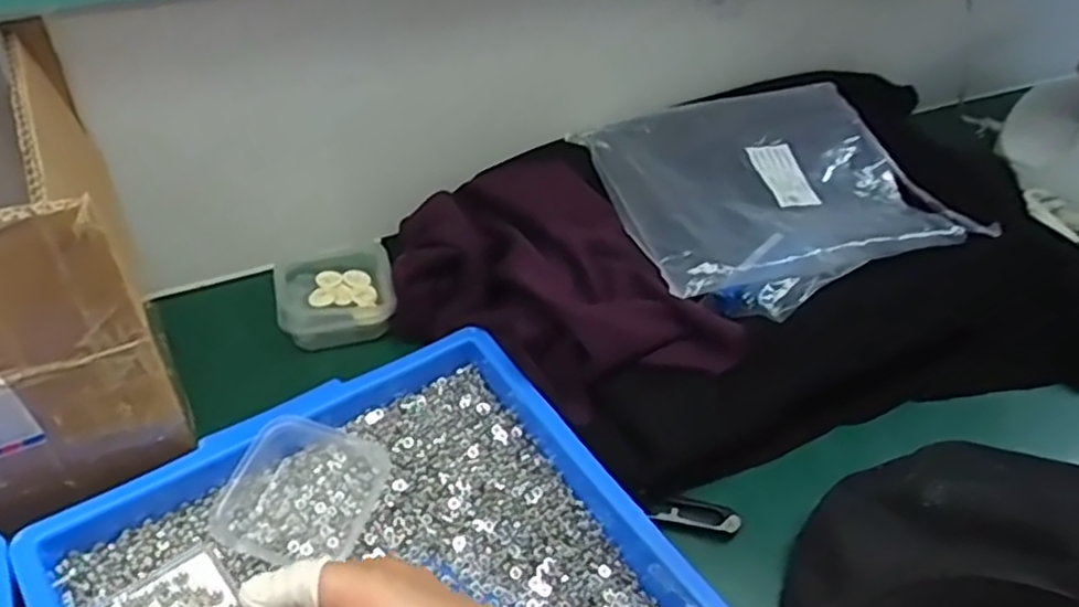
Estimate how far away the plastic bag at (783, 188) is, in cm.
61.4
